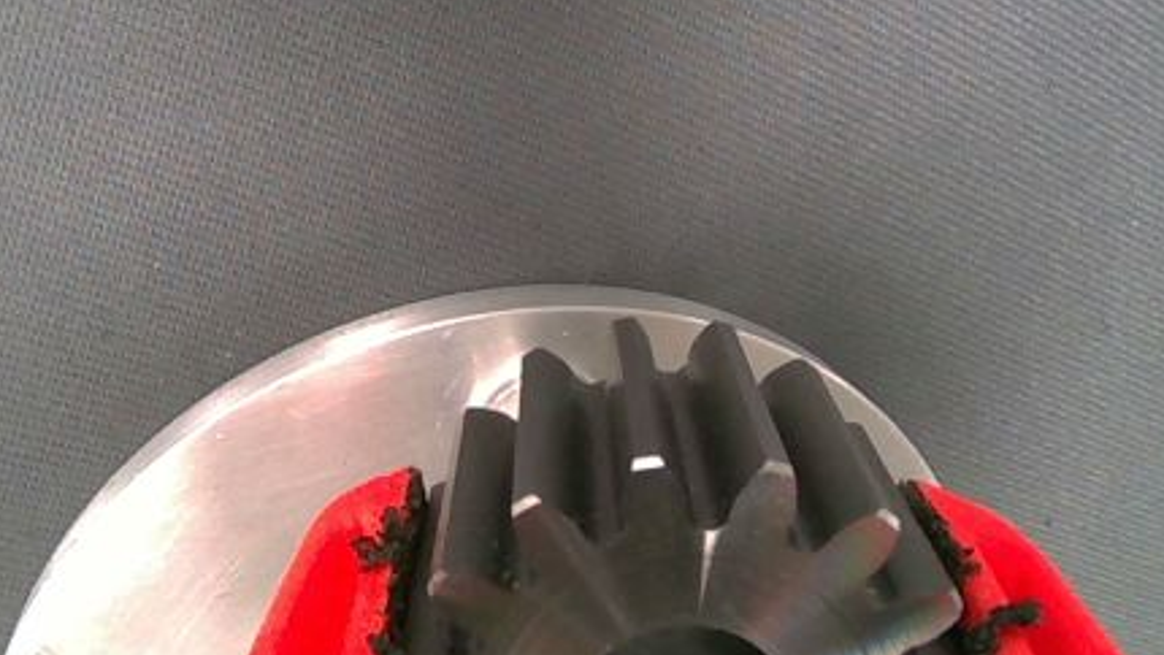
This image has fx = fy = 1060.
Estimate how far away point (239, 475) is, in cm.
11.5
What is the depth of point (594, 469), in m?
0.081
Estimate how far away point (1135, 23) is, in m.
0.127
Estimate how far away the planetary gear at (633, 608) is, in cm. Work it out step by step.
True size ≈ 3.9 cm
Opposite edges: (415, 608), (959, 608)
Size in pixels = 959 − 415 = 544 px
Depth = focal length × true size ÷ size in pixels = 1060 × 3.9 ÷ 544 = 7.6 cm
